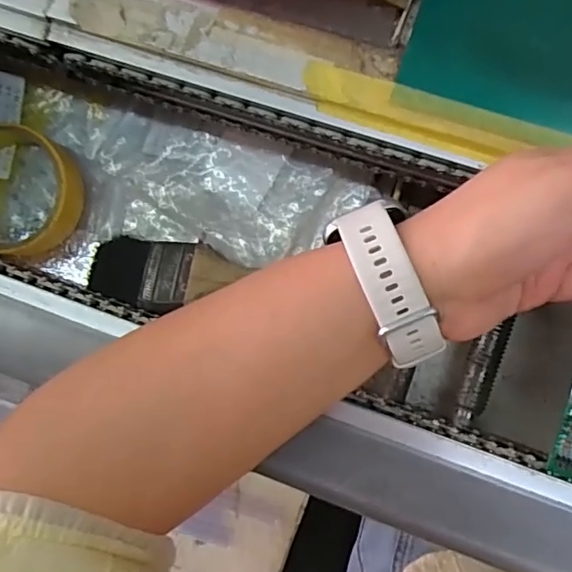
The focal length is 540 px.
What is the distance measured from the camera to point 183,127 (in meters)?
0.378

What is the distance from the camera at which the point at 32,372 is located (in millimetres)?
274

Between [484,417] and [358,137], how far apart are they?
0.204 meters

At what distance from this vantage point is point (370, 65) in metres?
0.271

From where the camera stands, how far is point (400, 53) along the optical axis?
271 millimetres

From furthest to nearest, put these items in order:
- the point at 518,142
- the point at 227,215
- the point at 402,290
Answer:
the point at 227,215 → the point at 518,142 → the point at 402,290

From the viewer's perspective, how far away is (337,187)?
359mm

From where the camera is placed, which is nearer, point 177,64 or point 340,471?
point 340,471

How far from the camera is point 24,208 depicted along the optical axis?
1.294ft

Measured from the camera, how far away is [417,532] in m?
0.260

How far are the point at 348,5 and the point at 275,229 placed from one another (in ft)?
0.542

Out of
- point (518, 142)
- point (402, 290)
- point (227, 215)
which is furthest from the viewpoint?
point (227, 215)

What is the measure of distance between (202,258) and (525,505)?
0.229m

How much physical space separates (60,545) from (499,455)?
0.198 metres

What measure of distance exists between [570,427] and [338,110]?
0.193 m

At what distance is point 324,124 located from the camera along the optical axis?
283mm

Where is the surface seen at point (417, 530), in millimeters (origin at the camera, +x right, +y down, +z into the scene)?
(63, 118, 260)

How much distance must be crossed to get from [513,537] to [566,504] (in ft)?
0.096

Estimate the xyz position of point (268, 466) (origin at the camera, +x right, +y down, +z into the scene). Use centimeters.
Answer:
(-0.8, 8.3, 25.0)

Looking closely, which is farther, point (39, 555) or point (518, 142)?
point (518, 142)

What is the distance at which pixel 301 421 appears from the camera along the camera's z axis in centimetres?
22.7

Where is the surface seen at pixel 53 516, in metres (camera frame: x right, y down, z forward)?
(-0.088, 0.087, 0.207)
